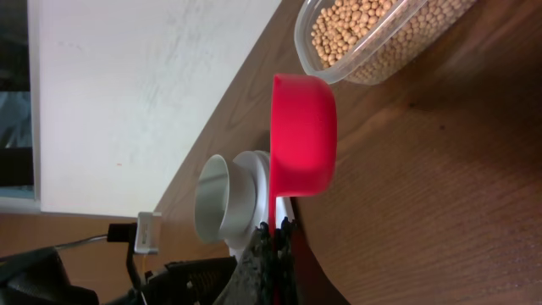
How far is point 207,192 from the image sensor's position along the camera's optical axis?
0.422 m

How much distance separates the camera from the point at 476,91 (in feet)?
0.663

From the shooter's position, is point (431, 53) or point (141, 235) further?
point (141, 235)

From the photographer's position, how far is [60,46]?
50.0cm

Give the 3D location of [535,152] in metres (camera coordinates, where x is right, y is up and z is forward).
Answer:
(0.165, -0.001, 0.168)

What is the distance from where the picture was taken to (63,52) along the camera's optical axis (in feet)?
1.671

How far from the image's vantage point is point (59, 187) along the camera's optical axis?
0.848 m

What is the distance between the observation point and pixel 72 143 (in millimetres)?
703

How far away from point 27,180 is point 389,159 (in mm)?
1072

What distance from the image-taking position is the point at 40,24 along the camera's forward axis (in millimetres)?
467

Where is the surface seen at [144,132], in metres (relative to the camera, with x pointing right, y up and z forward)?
(-0.322, 0.048, 0.713)

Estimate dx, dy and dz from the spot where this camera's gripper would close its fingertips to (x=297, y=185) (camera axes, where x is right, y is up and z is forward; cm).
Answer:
(1.1, 2.2, 0.6)

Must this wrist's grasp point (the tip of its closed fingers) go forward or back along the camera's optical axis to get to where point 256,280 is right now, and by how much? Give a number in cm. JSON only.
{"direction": "back", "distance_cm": 2.7}

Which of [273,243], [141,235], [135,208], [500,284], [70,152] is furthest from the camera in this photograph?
[135,208]

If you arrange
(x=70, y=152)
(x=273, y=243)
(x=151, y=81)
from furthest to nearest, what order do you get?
(x=70, y=152) → (x=151, y=81) → (x=273, y=243)

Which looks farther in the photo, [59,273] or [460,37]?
[59,273]

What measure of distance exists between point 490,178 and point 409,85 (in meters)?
0.104

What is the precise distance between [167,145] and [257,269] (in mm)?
752

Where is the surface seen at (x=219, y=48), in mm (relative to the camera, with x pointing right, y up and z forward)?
(-98, 207, 555)

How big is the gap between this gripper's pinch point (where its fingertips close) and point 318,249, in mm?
228

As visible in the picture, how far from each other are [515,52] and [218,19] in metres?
0.451

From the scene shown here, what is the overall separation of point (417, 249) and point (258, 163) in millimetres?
216

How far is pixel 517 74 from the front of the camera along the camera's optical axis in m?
0.183

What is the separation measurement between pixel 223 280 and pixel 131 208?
85.6cm

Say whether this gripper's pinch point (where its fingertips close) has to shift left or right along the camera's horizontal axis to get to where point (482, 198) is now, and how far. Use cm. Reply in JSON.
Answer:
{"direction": "right", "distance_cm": 14.7}

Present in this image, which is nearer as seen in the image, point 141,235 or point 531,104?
point 531,104

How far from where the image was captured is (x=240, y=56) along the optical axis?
0.578 metres
